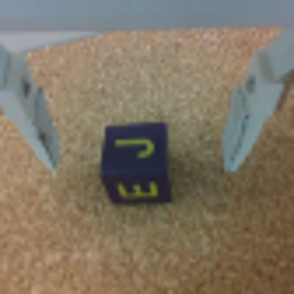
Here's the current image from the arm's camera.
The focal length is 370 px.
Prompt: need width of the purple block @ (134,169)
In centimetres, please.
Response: I'd say 3.3 centimetres.

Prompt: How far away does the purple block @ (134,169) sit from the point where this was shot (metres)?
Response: It's roughly 0.190 metres from the lens.

